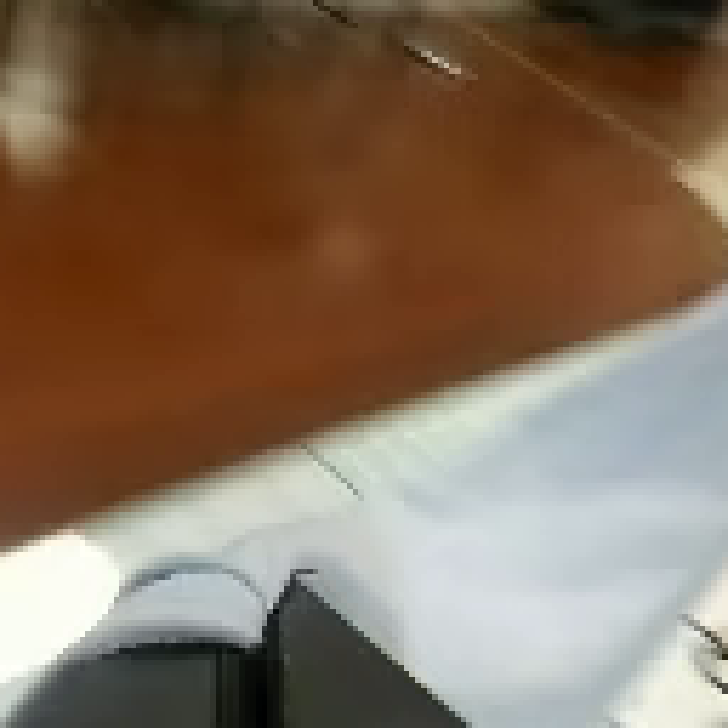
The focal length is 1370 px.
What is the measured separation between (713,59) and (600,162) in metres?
1.266

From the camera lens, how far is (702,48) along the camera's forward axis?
4550 mm

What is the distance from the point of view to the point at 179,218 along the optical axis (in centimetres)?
240.1

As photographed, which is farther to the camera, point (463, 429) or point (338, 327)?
point (338, 327)

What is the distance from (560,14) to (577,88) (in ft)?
1.097

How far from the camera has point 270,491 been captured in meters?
1.123

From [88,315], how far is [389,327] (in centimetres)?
58.6

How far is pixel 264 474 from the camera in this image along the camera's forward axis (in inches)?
44.82

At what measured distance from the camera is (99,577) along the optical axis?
97.7cm

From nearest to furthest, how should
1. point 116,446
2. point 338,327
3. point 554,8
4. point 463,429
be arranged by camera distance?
1. point 463,429
2. point 116,446
3. point 338,327
4. point 554,8

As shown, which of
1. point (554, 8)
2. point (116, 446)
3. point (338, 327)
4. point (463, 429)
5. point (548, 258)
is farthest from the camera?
point (554, 8)

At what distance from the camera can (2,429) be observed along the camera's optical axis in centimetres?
175.4

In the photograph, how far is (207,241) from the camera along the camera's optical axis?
2.381 meters

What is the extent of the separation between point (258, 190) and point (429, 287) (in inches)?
14.80

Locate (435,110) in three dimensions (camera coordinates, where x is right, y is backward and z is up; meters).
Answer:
(0.171, -3.369, 0.616)

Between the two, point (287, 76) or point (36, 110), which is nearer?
point (36, 110)

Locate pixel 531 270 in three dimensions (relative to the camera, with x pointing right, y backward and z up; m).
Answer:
(0.344, -2.853, 0.193)

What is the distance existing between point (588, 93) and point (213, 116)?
1524 millimetres

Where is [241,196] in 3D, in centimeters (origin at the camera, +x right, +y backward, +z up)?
(-23.1, -257.8, 31.6)

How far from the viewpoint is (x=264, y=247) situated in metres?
2.444

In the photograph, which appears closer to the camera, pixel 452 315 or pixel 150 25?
pixel 452 315

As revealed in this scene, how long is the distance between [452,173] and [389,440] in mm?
1914

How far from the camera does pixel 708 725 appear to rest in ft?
3.687
